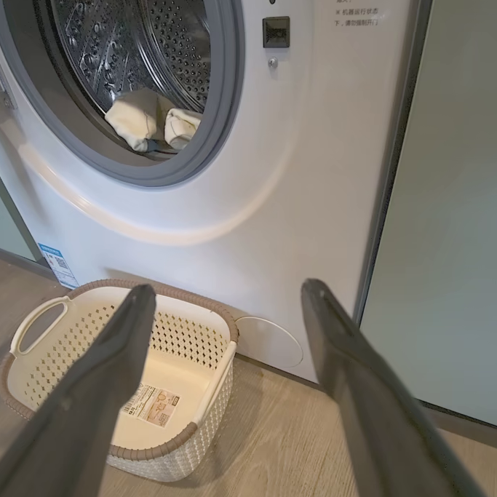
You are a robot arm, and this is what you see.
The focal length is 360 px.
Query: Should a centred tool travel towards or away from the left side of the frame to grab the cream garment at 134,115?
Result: Towards
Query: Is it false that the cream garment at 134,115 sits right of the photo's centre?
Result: Yes
